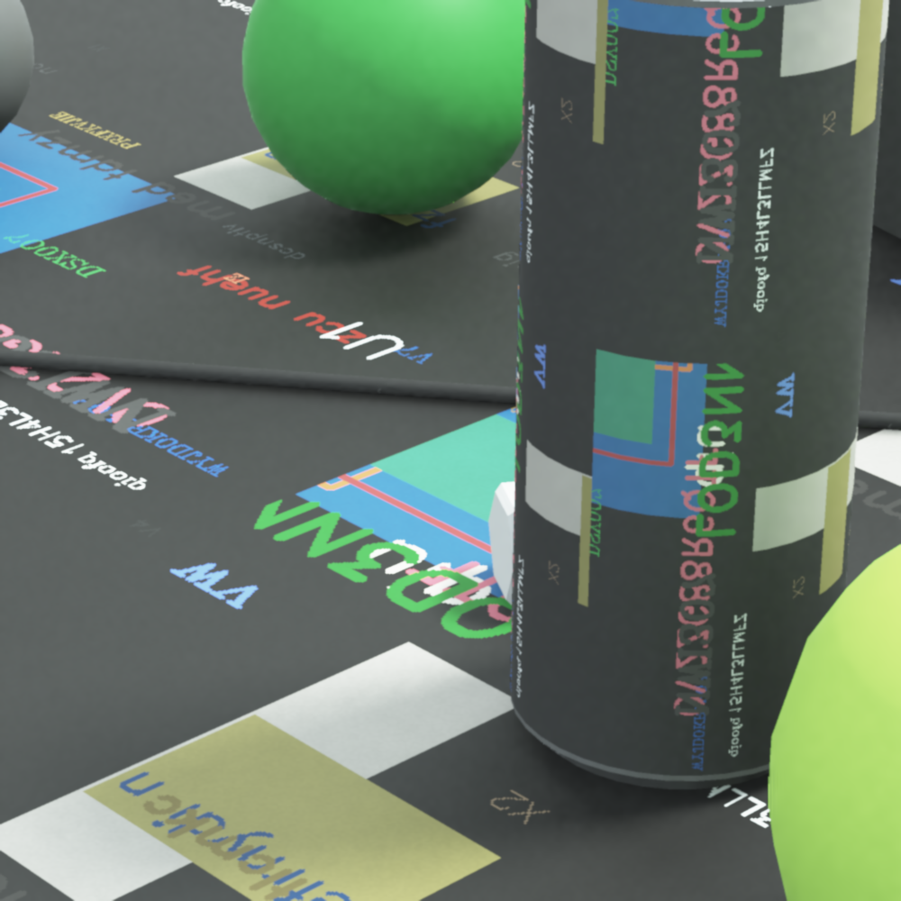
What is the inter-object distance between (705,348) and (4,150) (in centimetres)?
32.7

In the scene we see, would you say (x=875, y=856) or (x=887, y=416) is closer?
(x=875, y=856)

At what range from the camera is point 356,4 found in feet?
2.240

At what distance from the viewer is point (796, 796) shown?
0.420 metres

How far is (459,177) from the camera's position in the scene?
70.0cm

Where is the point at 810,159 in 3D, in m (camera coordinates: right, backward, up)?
(0.051, -0.459, 0.041)

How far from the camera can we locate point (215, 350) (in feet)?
2.150

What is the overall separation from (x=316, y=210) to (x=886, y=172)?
0.127 meters

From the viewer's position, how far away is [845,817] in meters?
0.409

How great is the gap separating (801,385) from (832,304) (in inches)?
0.50

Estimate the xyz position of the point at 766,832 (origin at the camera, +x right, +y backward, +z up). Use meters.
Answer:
(0.048, -0.494, -0.059)

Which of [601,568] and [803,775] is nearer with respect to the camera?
[803,775]

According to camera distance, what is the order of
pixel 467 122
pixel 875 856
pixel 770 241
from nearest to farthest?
pixel 875 856
pixel 770 241
pixel 467 122

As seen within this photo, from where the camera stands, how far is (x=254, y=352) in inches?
25.76

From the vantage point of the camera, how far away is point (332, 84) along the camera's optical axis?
68.4 centimetres

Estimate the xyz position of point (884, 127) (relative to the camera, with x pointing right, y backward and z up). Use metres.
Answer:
(0.095, -0.709, 0.071)

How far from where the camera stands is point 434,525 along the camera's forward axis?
586mm

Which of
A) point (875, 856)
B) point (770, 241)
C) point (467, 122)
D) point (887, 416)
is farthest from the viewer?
point (467, 122)

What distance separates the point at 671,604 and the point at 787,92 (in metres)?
0.082

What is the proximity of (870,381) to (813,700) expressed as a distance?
0.763ft

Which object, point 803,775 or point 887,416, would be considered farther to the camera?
point 887,416

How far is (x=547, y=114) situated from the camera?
46.7 cm

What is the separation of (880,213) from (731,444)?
254mm
